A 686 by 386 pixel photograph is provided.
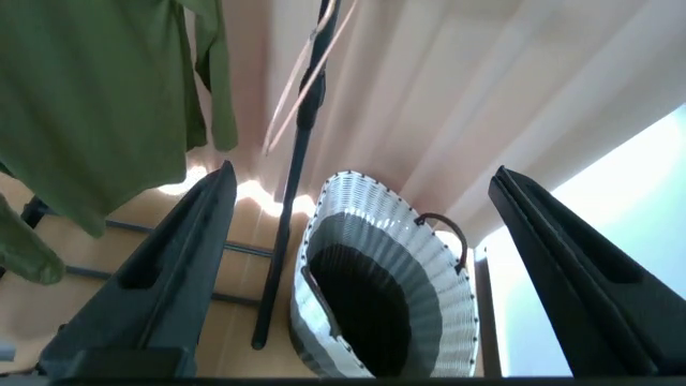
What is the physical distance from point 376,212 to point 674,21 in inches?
25.88

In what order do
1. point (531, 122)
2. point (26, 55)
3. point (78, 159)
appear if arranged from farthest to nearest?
point (531, 122)
point (78, 159)
point (26, 55)

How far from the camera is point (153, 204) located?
3.460 feet

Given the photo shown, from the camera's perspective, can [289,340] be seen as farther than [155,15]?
Yes

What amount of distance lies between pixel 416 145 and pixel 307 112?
20.09 inches

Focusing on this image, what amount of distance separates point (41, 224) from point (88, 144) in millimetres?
646

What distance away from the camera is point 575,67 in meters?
0.67

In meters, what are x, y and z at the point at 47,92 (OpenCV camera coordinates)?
(-0.366, -0.126, 0.426)

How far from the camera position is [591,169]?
87.9 centimetres

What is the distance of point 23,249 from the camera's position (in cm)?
54.4

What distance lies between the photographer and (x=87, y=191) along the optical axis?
1.933 feet

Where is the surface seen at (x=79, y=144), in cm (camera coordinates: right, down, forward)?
(-39.3, -7.4, 51.5)

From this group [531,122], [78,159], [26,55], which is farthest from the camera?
[531,122]

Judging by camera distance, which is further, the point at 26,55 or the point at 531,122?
the point at 531,122

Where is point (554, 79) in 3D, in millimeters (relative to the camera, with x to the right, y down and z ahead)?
(439, -233, 703)

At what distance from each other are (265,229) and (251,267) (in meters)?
0.13

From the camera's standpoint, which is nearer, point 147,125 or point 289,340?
point 147,125

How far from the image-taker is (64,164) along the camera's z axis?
0.52 m

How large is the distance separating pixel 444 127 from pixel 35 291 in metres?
1.13

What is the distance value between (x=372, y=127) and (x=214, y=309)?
2.198ft

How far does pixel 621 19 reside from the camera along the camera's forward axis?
585mm

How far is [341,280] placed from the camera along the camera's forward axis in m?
1.02

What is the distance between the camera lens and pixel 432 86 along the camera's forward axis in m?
0.75
